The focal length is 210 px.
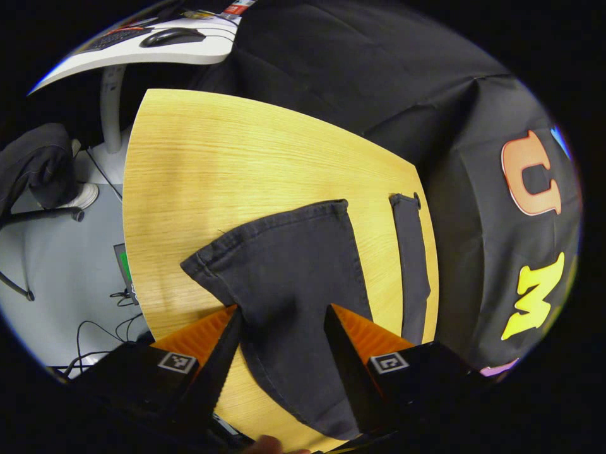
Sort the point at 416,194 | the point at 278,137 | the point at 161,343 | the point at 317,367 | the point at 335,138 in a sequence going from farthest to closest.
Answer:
the point at 416,194 > the point at 335,138 > the point at 278,137 > the point at 317,367 > the point at 161,343

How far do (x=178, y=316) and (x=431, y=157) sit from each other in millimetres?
811

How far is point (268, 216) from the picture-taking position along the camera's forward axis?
0.174 metres

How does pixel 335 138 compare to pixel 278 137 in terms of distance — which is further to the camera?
pixel 335 138

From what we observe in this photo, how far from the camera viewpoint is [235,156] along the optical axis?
0.167 m

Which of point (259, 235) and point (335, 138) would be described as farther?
point (335, 138)

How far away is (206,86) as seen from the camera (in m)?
0.491

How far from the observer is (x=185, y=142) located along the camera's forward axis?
0.135 m

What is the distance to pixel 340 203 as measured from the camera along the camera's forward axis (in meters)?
0.241

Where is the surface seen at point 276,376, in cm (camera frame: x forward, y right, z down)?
(13.7, -2.1, 15.7)

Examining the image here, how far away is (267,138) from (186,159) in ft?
0.315

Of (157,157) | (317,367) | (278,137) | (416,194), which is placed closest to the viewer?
(157,157)

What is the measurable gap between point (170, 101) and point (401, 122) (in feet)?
2.551

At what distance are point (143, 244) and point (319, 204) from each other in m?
0.176

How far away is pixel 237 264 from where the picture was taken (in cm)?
14.6

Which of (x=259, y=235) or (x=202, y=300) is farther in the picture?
(x=259, y=235)

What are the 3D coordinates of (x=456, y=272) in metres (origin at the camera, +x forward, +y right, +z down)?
(0.530, 0.530, 0.170)

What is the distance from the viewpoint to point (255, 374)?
0.130 m

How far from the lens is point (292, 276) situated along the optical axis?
0.577 feet

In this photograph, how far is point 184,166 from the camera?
133 millimetres

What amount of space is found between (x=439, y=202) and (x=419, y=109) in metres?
0.404

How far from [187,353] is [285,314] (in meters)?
0.104

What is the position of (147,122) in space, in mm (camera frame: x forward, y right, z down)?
(111, -130, -104)
